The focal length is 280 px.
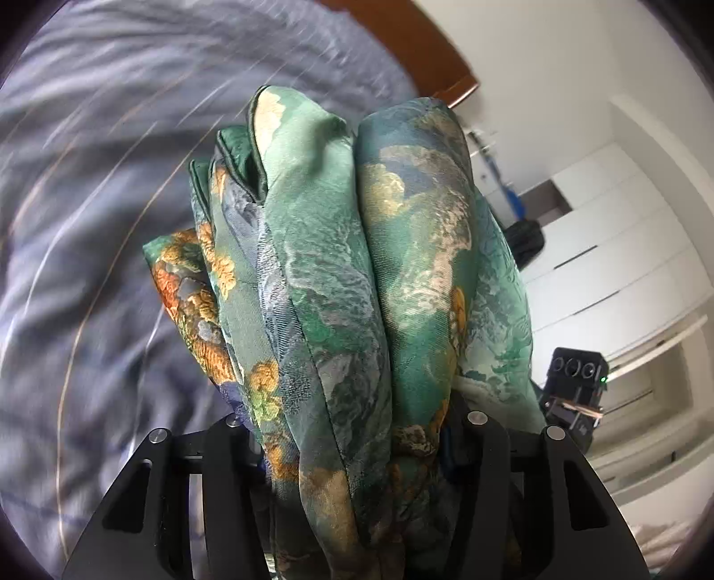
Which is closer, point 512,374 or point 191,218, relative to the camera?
point 512,374

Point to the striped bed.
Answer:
(89, 267)

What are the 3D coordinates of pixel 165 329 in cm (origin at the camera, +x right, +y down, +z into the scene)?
(-11.1, 1.9, 13.3)

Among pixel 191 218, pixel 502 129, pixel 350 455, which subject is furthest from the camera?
pixel 502 129

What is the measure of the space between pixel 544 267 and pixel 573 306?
45.7 centimetres

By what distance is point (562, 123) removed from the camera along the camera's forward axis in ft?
4.999

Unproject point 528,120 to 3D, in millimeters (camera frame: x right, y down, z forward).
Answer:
(1422, -1445, 1578)

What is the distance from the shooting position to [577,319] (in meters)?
1.662

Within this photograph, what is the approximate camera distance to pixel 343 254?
0.077 meters

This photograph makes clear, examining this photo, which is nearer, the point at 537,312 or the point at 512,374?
the point at 512,374

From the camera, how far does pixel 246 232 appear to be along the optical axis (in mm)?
85

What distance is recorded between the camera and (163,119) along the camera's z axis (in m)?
0.161

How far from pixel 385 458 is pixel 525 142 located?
2653 millimetres

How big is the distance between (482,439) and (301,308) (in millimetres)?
68

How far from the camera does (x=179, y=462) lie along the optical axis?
6.2 centimetres

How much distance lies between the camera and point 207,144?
0.650ft

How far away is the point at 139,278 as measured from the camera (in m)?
0.130

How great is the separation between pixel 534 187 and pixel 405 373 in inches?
120.46
